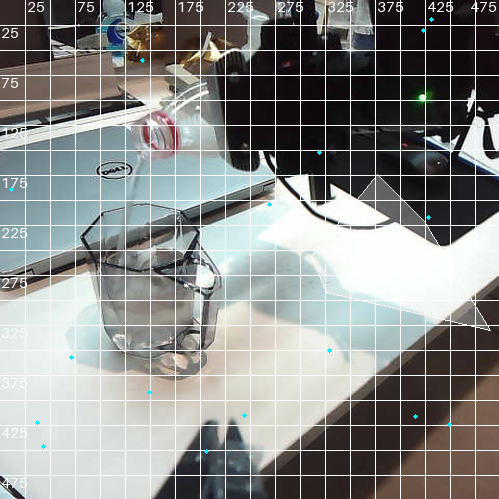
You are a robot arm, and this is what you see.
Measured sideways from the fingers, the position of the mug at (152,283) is 3 inches left.
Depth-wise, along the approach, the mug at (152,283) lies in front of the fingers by 8 inches.
